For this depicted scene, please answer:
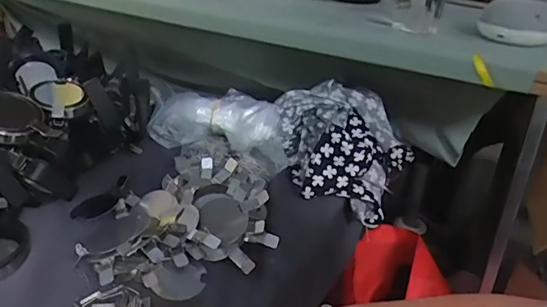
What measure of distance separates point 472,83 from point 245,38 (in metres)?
0.303

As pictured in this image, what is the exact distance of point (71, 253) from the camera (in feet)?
1.614

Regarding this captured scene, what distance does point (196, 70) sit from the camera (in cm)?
92.9

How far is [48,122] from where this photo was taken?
21.95 inches

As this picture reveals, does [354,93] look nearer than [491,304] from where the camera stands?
No

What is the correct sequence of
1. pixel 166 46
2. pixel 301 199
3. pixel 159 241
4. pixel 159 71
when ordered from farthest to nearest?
1. pixel 159 71
2. pixel 166 46
3. pixel 301 199
4. pixel 159 241

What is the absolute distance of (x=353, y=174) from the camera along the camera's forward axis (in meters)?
0.607

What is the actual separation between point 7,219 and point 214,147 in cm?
26.9

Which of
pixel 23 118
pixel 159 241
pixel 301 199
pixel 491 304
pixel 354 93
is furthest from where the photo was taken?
pixel 354 93

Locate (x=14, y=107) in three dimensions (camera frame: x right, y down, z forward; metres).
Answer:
(-0.289, -0.052, 0.540)

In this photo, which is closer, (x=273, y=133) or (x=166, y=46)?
(x=273, y=133)

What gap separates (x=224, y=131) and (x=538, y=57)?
428mm

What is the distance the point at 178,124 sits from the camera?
0.704 m

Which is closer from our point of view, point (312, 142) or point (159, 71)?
point (312, 142)

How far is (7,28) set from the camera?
1130 millimetres

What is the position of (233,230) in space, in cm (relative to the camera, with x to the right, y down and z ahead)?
(-4.2, 8.2, 51.2)

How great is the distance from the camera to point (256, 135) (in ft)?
2.151

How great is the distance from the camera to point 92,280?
0.462 metres

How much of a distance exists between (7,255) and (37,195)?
7.9 centimetres

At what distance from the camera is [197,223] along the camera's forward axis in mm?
509

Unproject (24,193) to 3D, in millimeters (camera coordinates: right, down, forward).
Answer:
(-269, 44, 522)

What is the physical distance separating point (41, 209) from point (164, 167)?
6.35 inches

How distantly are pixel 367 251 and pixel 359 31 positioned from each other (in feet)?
1.484
